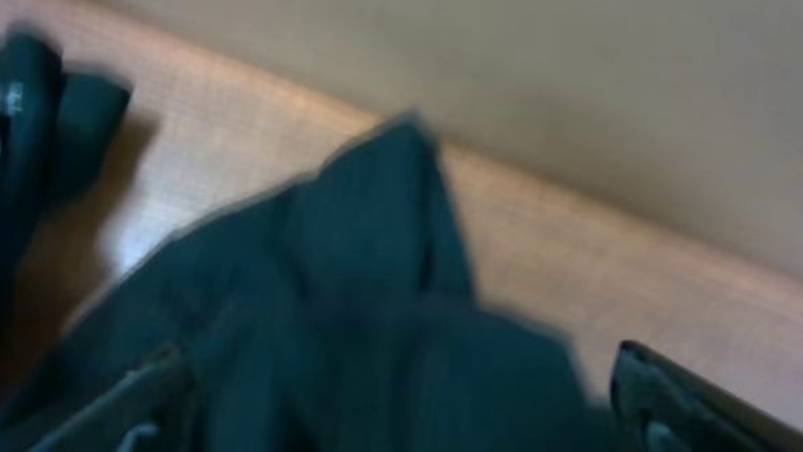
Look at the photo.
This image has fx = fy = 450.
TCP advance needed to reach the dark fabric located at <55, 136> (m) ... 0.086
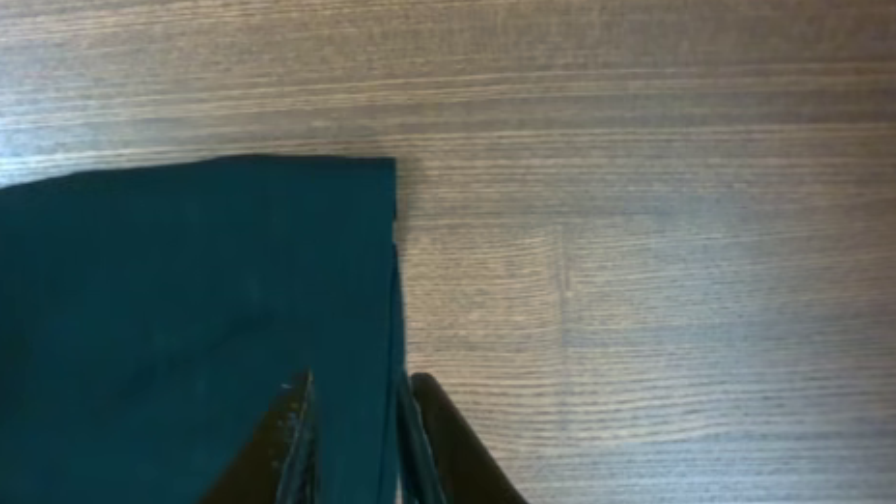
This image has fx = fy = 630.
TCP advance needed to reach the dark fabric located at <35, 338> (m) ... 0.149
